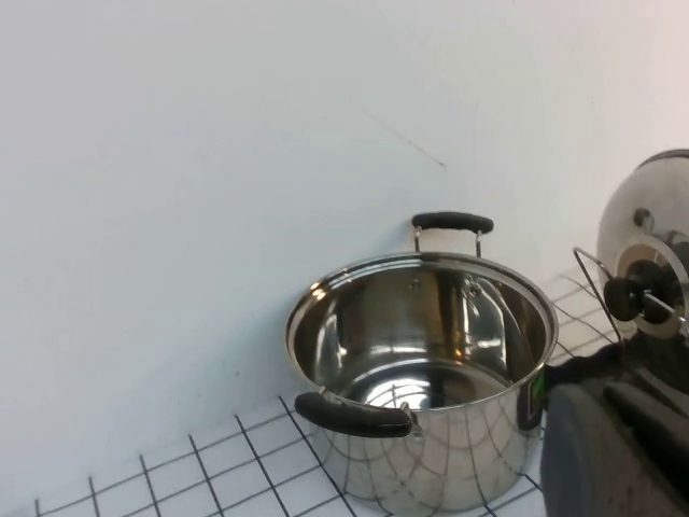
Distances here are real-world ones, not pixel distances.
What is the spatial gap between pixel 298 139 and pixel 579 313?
396mm

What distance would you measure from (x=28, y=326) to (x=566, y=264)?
0.613 metres

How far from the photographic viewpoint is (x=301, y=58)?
556mm

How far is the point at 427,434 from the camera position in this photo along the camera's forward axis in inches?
19.28

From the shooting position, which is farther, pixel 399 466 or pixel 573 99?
pixel 573 99

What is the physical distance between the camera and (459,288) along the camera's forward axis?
0.664 metres

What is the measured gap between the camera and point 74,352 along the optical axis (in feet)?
1.900

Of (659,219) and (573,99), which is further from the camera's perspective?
(573,99)

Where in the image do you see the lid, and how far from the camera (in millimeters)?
[657,210], 549 millimeters

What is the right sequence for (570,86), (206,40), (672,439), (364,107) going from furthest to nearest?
(570,86) → (364,107) → (206,40) → (672,439)

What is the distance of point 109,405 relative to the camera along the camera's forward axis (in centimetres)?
61.7

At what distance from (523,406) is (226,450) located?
0.295 metres

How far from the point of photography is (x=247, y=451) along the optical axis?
0.636m

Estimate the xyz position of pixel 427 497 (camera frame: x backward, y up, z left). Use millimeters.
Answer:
(-531, -187, -71)

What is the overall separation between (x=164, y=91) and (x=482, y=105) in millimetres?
319

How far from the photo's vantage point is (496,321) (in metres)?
0.644

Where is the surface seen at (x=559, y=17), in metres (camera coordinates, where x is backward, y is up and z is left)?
(-0.655, 0.250, -0.218)

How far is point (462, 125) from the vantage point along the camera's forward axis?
662 millimetres
